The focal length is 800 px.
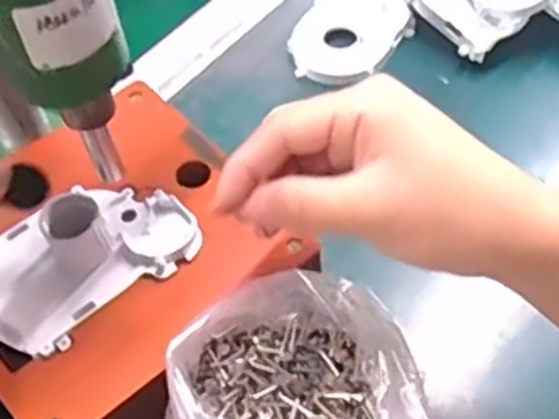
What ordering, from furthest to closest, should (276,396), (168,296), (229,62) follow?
(229,62) → (168,296) → (276,396)

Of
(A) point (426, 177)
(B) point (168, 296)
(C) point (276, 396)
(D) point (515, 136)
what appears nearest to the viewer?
(A) point (426, 177)

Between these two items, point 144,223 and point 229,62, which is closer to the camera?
point 144,223

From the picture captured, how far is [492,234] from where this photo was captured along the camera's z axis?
0.891 feet

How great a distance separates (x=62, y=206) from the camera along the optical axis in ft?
1.178

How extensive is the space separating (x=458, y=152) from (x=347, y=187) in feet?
0.131

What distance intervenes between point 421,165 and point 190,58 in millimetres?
316

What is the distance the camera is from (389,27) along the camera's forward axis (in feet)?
1.730

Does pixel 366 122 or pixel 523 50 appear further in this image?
pixel 523 50

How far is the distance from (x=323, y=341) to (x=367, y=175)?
8.6cm

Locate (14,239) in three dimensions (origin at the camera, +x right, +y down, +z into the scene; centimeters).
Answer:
(-12.5, 1.4, 38.0)

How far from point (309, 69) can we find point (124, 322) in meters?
0.241

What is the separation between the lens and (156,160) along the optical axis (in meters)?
0.405

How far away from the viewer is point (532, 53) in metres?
0.515

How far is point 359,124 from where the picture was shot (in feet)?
0.925

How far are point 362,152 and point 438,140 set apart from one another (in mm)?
28

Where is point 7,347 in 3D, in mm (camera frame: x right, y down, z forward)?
(-119, 60, 350)

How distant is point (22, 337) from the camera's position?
35.0 cm

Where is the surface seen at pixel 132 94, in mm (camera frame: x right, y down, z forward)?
(-78, -61, 431)

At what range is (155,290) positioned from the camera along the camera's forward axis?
0.361 metres

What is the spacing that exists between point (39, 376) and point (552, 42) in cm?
37.9

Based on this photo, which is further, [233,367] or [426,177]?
[233,367]

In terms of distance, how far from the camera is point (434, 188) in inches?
10.57
